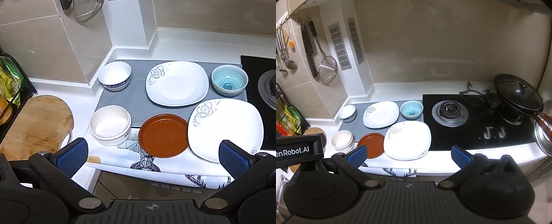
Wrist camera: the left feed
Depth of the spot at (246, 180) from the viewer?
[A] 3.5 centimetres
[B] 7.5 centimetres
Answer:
B
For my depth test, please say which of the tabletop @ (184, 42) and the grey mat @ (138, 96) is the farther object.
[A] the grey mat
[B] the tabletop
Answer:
B
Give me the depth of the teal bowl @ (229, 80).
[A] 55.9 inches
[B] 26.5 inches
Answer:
B
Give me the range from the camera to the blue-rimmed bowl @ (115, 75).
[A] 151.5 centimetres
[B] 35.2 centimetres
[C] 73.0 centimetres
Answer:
C
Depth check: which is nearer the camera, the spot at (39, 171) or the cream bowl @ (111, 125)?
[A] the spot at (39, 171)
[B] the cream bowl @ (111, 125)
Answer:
A
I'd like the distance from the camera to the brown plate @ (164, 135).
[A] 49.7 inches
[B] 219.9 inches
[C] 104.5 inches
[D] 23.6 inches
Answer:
D
